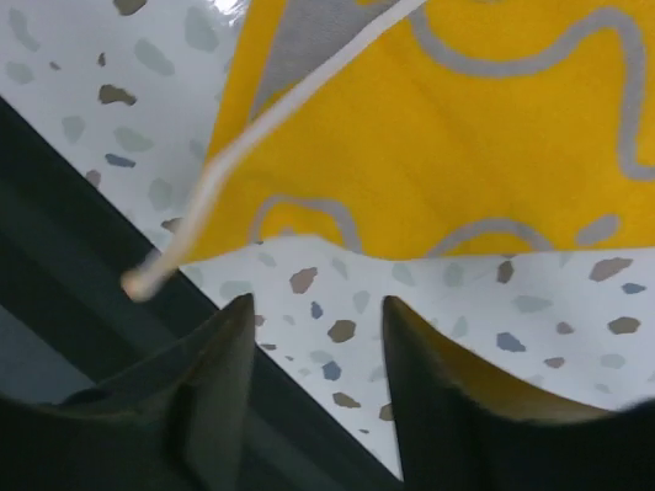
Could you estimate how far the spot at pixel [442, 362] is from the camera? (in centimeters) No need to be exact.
Around 9 cm.
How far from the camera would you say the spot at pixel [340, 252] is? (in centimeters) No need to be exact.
It's about 26 cm away.
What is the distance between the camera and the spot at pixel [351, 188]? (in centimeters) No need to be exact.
Close to 24 cm.
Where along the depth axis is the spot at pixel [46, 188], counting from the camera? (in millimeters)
263 mm from the camera.
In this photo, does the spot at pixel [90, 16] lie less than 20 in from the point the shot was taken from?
yes
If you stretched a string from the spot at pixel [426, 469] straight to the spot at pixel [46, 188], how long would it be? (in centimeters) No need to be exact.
Estimated: 26 cm.
